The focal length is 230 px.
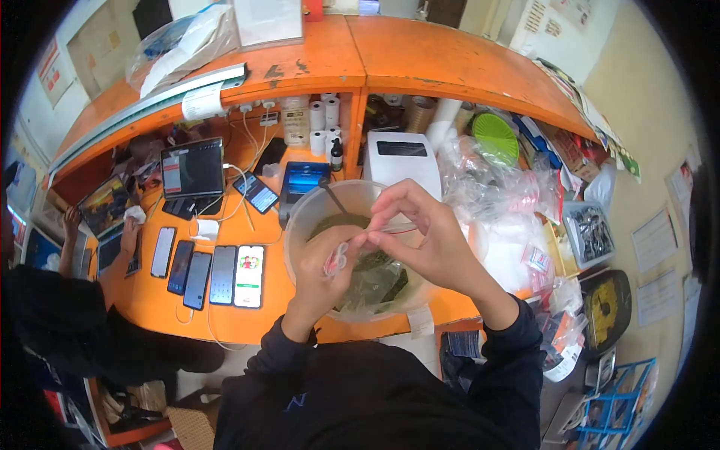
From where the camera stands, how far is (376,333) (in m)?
0.51

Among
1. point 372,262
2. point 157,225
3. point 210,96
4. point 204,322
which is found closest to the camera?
point 372,262

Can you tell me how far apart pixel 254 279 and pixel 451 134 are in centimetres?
73.7

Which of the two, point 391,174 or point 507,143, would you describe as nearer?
point 391,174

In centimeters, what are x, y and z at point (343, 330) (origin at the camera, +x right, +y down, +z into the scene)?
(-2.6, 24.6, 49.4)

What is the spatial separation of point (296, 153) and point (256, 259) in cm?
36.2

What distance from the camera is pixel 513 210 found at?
640mm

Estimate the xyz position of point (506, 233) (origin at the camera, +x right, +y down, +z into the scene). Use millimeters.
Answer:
(457, 32, 594)

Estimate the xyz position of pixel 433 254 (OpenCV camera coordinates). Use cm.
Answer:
(7.0, 2.7, 19.5)

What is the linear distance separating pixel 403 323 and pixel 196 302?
54.6 centimetres

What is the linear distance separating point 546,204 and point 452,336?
0.80 metres

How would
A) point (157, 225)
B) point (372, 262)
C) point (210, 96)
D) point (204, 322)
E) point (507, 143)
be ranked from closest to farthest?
point (372, 262) < point (210, 96) < point (204, 322) < point (157, 225) < point (507, 143)

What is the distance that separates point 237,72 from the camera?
28.8cm

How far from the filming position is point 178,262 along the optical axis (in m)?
0.53

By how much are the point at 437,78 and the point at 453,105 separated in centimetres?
25.1

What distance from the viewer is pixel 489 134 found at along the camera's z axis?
76.1 cm

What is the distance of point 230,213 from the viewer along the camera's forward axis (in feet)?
2.02

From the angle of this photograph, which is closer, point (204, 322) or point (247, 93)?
point (247, 93)

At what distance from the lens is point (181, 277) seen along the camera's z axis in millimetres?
512

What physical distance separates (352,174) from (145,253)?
2.395 feet

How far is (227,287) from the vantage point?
0.52 m

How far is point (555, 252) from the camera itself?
0.56 meters

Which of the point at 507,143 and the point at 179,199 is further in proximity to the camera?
the point at 507,143
